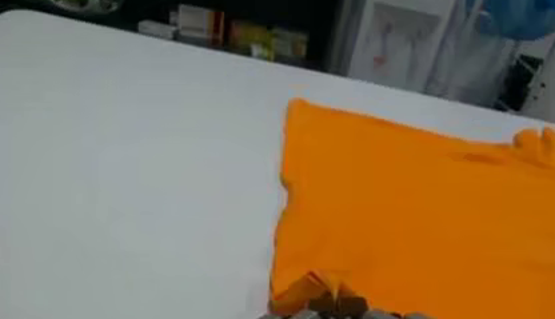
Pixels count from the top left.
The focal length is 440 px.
> depth from camera for the orange T-shirt at column 483, row 255
No need to be exact.
38 cm
> Distance of the surface at column 140, row 51 from the lens? No need to be exact.
66 cm
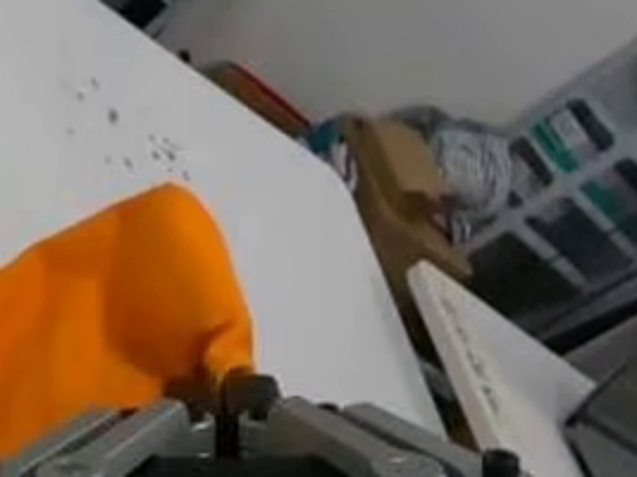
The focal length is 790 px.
> depth from camera for the surface at column 569, row 156
No need to be exact.
265 cm
> Distance of the surface at column 454, row 103 from the lens? No need to be exact.
259 cm
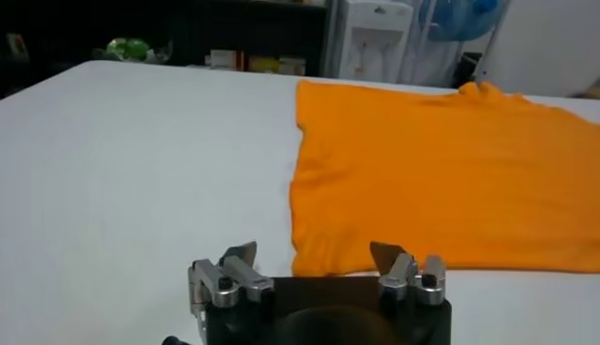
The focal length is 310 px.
> depth from camera for the T-shirt at column 441, row 168
No need to be exact.
38 cm
> Distance of the surface at column 366, row 217 from the lens? No need to be exact.
29 cm
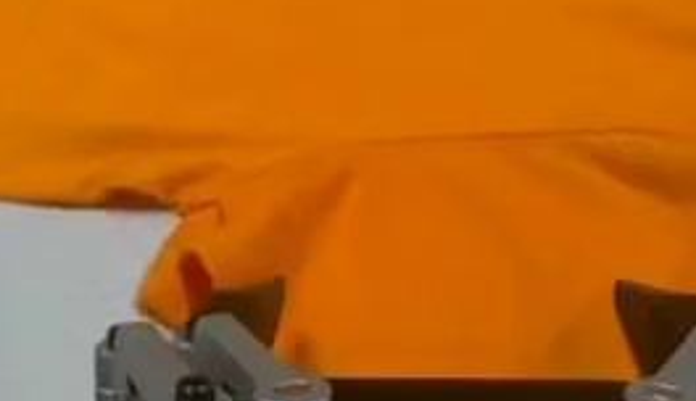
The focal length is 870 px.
> depth from camera for the surface at column 199, row 69
No need to be exact.
34 cm
> Distance of the surface at column 117, row 135 from the lens? No need to be exact.
31 cm
